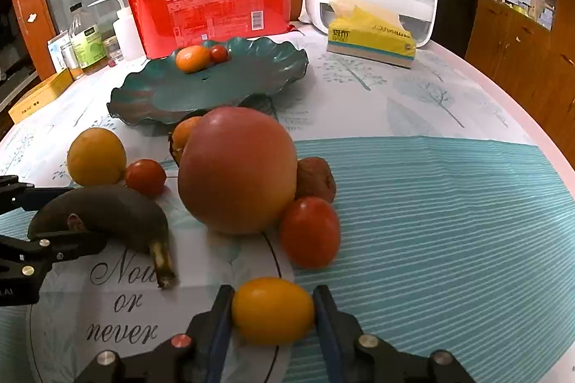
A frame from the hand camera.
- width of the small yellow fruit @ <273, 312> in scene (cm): 3.5
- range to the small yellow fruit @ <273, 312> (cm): 9.8
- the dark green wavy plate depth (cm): 26.4
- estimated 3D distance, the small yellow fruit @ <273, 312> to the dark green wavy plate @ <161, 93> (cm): 29.0
